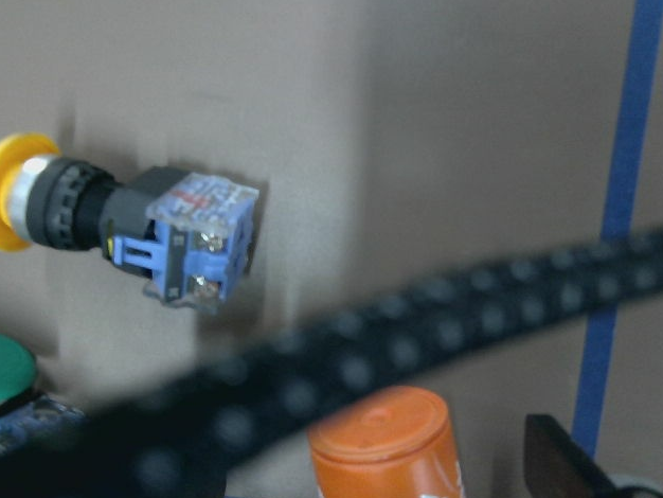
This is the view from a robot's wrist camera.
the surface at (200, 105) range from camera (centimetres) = 17.8
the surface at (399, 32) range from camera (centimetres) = 17.3
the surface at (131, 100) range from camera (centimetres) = 17.8
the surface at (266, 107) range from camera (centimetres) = 17.7
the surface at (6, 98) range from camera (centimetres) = 17.9
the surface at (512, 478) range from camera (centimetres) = 19.0
